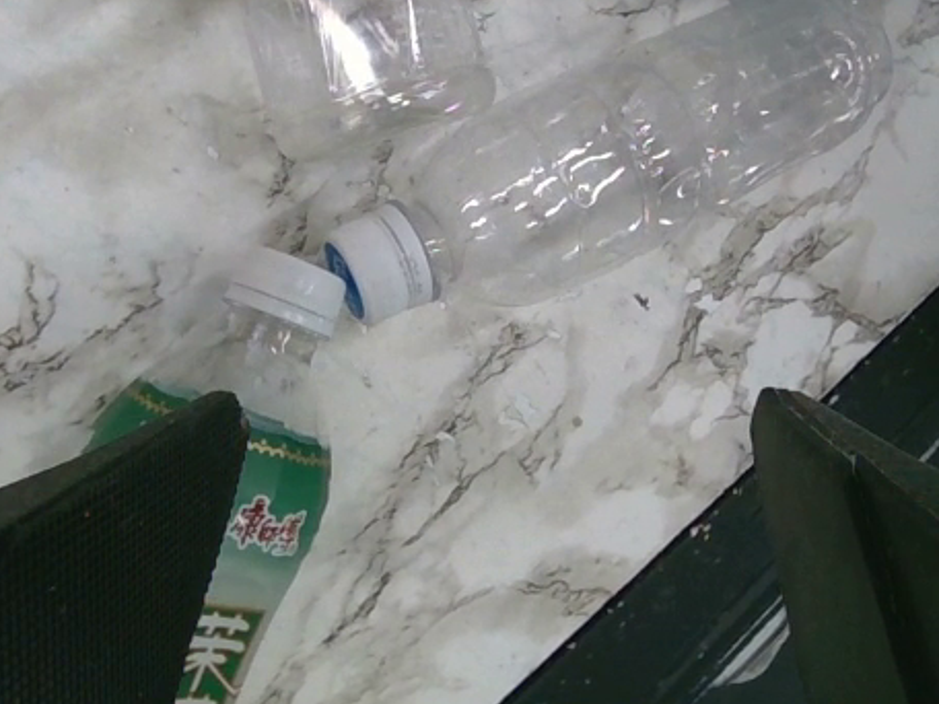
Question: teleop check: sideways distance from claw to the green-labelled bottle? Answer in mm. Just the number. Use signs: + is left.
Answer: 82

Question: How far must you still advance to be level with the green-labelled bottle? Answer in mm. Just the number.
Answer: 84

